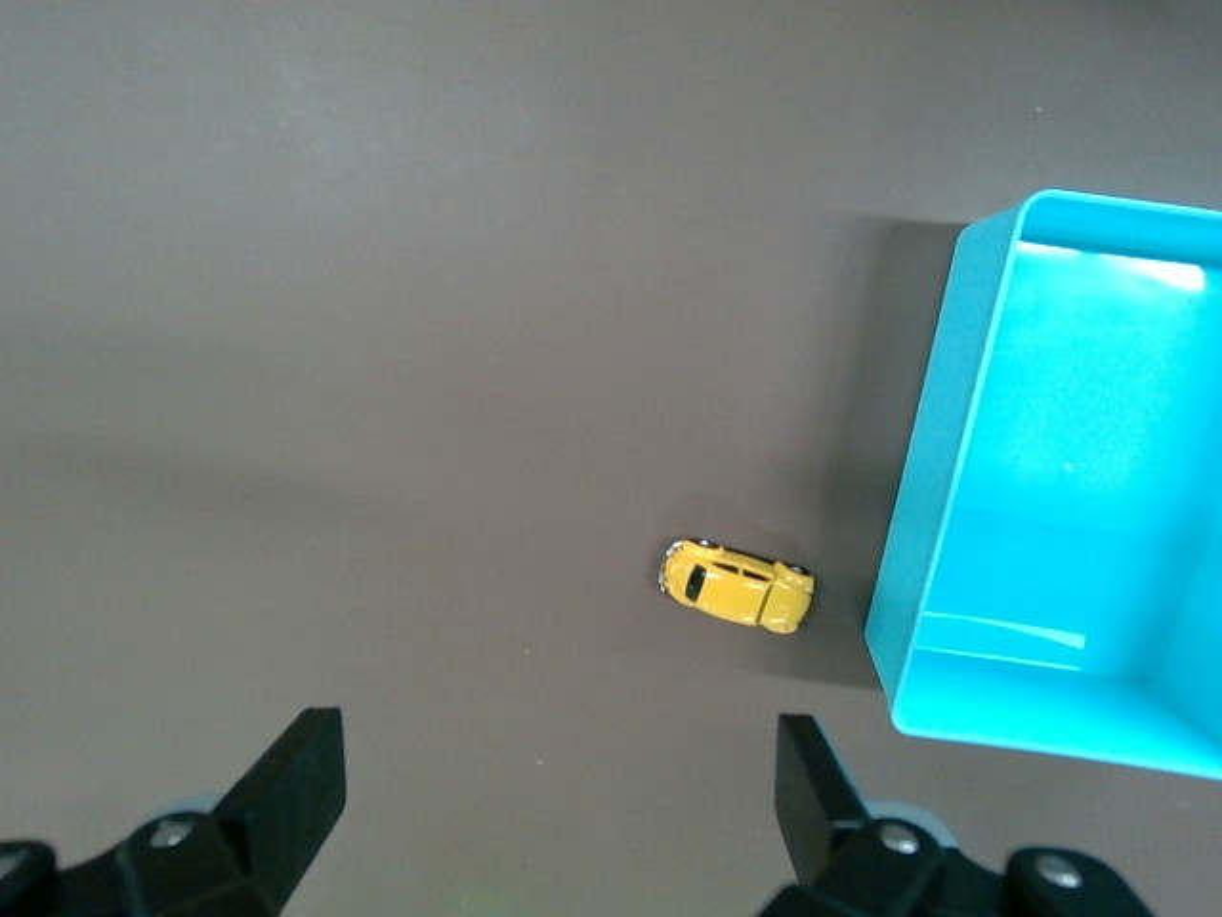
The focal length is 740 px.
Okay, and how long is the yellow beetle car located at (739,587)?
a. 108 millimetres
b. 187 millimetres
a.
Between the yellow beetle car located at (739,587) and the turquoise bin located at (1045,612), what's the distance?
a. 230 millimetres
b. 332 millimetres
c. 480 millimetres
a.
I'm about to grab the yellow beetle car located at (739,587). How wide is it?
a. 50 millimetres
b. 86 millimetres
a.
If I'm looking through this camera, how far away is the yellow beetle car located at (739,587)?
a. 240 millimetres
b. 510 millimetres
b.
